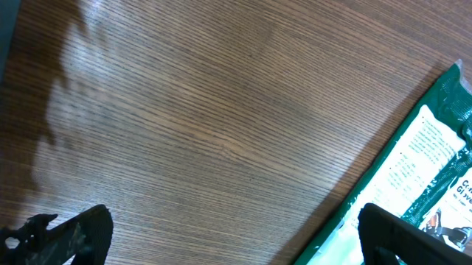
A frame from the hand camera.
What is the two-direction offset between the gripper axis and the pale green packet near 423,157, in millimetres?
right by 166 and down by 40
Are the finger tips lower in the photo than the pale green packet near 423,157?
yes
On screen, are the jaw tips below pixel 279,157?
yes
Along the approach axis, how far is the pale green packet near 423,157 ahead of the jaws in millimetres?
108
